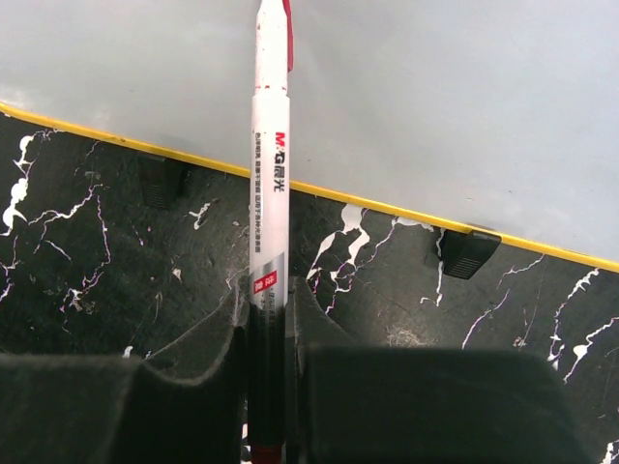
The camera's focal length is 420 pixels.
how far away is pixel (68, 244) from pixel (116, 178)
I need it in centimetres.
Close to 4.7 centimetres.
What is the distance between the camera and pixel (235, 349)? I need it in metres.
I'd say 0.080 metres.
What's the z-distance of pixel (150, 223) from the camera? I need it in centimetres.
Looks like 22.2 centimetres.
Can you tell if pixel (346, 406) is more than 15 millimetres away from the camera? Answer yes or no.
yes
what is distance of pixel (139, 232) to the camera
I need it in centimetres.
It's about 22.3 centimetres away.
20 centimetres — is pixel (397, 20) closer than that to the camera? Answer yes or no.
yes
